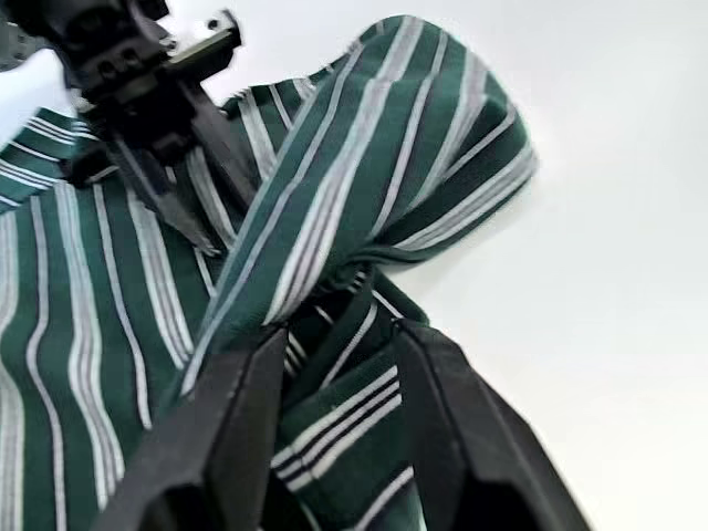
Check which of the spot at pixel x=216, y=371 and the spot at pixel x=84, y=207 is farther from the camera.
Answer:
spot at pixel x=84, y=207
Judge whether the spot at pixel x=259, y=314 lies more than 22 cm away from the camera. (Y/N)
Answer:
N
Find the depth of the spot at pixel x=152, y=143. [cm] A rough figure will do.
Answer:
16
